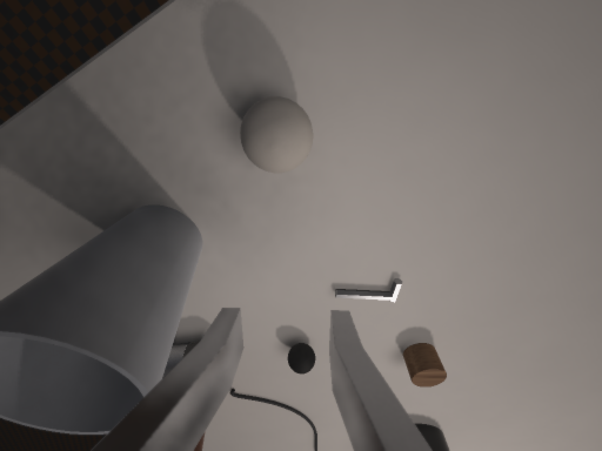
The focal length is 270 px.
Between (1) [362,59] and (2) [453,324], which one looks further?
(2) [453,324]

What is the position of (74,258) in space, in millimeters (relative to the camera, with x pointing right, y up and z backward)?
(-111, -16, -132)

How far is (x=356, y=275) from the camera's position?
0.760 ft

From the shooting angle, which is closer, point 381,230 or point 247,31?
point 247,31

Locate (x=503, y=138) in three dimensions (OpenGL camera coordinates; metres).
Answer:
(0.127, 0.055, -0.169)

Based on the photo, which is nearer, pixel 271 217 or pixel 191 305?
pixel 271 217

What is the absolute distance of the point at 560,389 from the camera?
334mm

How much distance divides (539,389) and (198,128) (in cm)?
47.3

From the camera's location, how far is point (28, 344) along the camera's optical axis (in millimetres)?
140

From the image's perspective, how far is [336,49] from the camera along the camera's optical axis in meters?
0.14

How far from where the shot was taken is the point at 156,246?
15.8 cm

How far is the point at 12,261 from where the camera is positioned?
0.732 ft

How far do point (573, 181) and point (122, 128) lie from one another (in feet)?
0.98

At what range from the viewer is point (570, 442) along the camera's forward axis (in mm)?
419

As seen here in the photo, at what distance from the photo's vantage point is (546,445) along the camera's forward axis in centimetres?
42.6

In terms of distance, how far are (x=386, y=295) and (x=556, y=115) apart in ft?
0.55

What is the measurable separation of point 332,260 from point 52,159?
206 millimetres
